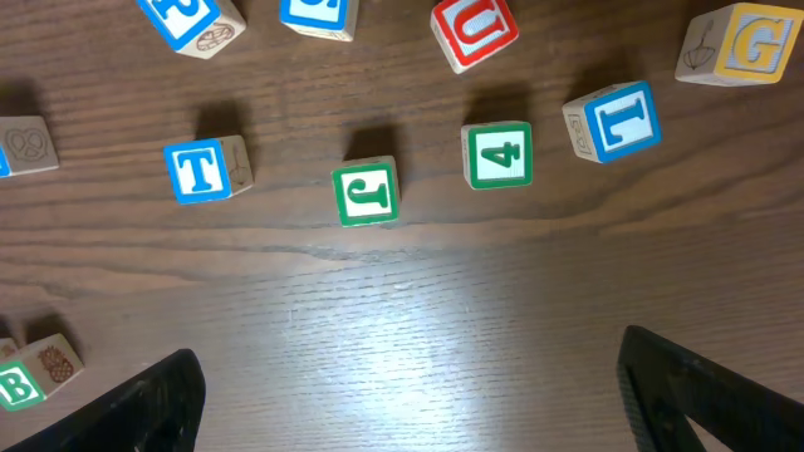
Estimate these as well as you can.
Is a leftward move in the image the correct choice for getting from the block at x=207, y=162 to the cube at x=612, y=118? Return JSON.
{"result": "no"}

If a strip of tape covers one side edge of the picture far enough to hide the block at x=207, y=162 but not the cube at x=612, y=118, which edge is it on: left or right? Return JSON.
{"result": "left"}

